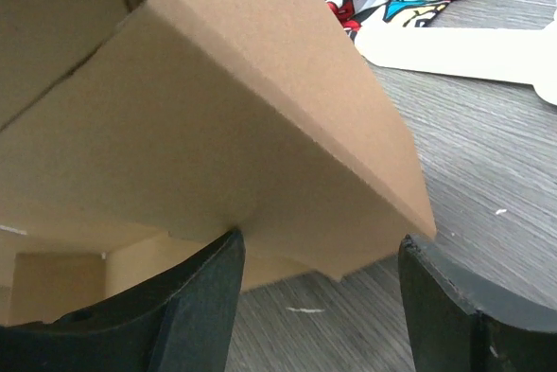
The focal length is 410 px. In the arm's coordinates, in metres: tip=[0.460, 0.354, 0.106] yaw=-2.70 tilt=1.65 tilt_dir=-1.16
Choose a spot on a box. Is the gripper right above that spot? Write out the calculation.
Box: pixel (162, 111)
Going straight down, the gripper lands at: (317, 242)
Offset right in the picture ≈ -0.005 m
Offset up in the picture ≈ -0.015 m (as if seen from straight overhead; perspective puts the point's pixel above the landing spot)
Picture right, in the arm's axes = (cos(yaw), sin(yaw)) = (cos(-2.70), sin(-2.70)) = (-0.904, -0.427)
Picture up, in the arm's axes = (-sin(yaw), cos(yaw)) = (0.427, -0.904)
Move = offset right × picture right + offset up × picture up = -0.005 × (-0.904, -0.427) + (-0.015) × (0.427, -0.904) = (-0.002, 0.016) m
New position = tip + move = (0.460, 0.354) + (-0.002, 0.016) = (0.458, 0.370) m
Length of the move = √((-0.002)² + 0.016²) = 0.016 m
Lined up (within 0.02 m)? 0.016 < 0.02, so yes
